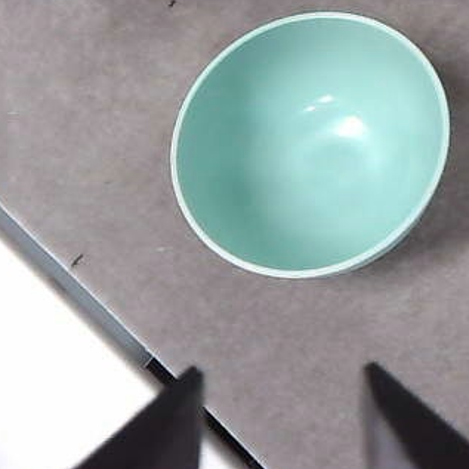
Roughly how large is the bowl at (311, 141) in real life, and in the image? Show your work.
Real size ≈ 12.2 cm
Edges: (172, 144), (449, 144)
Apparent size = 449 − 172 = 277 px
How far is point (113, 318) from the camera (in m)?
0.34
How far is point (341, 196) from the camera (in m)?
0.33
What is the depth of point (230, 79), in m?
0.31
